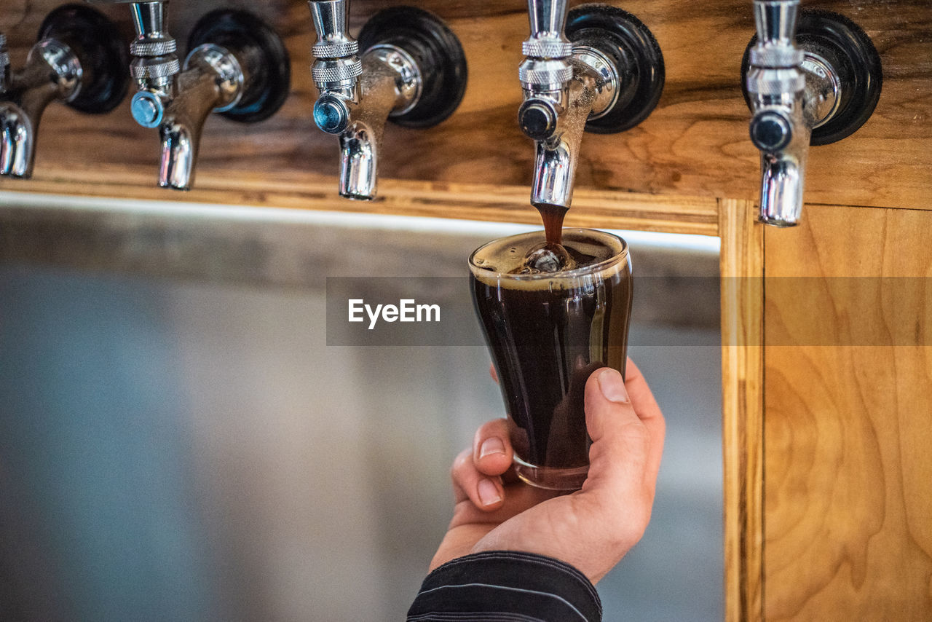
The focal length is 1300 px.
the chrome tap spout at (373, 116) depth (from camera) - 53.3cm
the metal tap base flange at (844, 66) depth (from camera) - 49.8cm
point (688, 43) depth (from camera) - 53.4cm
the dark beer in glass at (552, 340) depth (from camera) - 52.7cm
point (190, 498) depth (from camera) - 68.8cm
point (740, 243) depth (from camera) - 56.3cm
